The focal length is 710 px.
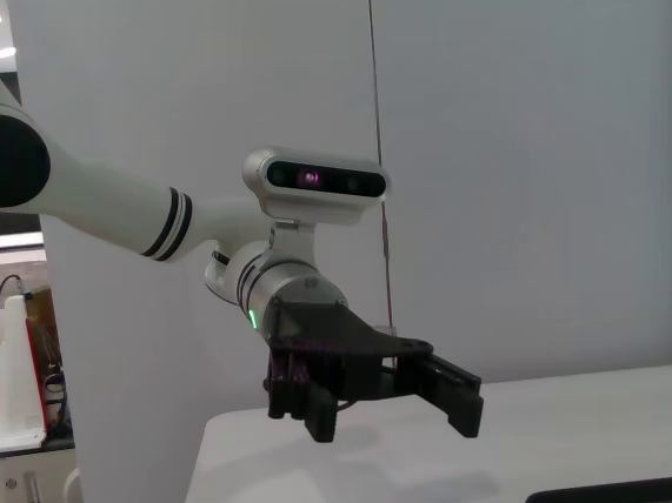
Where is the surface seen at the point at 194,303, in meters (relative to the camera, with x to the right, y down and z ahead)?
(-0.165, 0.061, 0.838)

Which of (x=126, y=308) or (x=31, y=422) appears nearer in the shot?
(x=126, y=308)

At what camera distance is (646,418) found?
0.709 meters

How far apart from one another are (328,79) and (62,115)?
0.960 ft

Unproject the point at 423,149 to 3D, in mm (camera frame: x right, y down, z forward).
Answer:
(100, -116, 814)

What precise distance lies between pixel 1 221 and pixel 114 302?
4869mm

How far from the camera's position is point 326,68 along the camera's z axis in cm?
79.4

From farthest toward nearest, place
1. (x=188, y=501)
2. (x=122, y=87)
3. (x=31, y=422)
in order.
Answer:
(x=31, y=422) > (x=122, y=87) > (x=188, y=501)

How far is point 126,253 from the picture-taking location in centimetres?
82.4

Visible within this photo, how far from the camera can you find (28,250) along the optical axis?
17.215ft

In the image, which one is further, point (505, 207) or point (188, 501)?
point (505, 207)

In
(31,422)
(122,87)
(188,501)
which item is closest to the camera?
(188,501)

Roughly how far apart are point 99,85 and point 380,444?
0.484 meters

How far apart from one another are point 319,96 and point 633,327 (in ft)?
1.519

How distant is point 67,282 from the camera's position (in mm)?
830

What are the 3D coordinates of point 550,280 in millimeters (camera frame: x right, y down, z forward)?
(255, 34, 843)

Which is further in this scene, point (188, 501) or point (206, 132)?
point (206, 132)

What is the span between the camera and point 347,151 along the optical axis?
2.669 feet

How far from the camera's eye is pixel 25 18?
0.770 metres

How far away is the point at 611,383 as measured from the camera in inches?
32.09

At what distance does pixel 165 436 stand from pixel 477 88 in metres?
0.545

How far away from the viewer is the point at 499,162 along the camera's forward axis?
0.818 metres

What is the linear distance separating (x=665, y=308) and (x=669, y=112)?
0.231 meters
